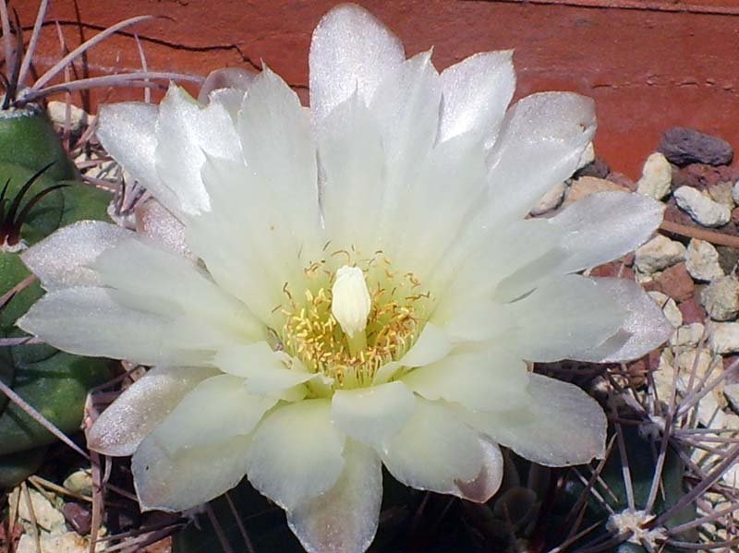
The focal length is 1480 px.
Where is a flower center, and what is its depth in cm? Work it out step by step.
Position in the image: (353, 318)
Endpoints: (281, 346), (427, 291)
Size in pixels = √((427 − 281)² + (346 − 291)²) = 156 px
Actual size ≈ 1.8 cm
Distance from the camera = focal length × actual size / size in pixels = 1480 × 1.8 / 156 = 17.1 cm
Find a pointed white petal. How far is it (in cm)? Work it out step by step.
Position in the image: (102, 329)
Endpoints: (30, 308), (202, 356)
Size in pixels = √((202 − 30)² + (356 − 308)²) = 179 px
Actual size ≈ 1.7 cm
Distance from the camera = focal length × actual size / size in pixels = 1480 × 1.7 / 179 = 14.1 cm
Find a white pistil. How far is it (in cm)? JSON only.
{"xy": [351, 306], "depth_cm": 16.1}
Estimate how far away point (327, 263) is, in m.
0.17
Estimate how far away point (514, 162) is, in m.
0.15
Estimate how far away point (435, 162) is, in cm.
15.5
